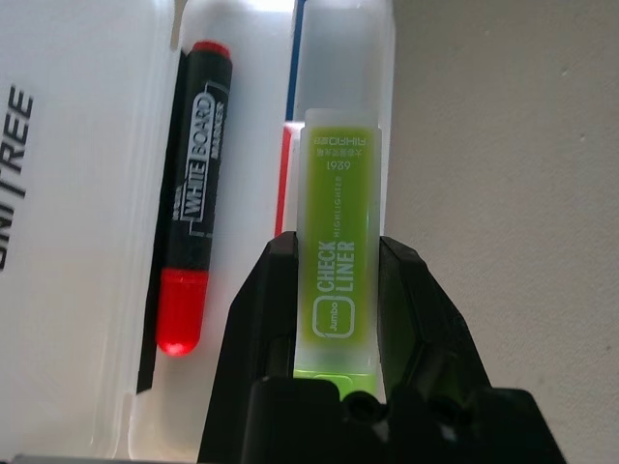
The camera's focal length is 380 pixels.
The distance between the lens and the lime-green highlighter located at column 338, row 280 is 10.7cm.
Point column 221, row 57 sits 15.7cm from the camera.
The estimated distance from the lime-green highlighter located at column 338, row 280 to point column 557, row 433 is 9.9cm.
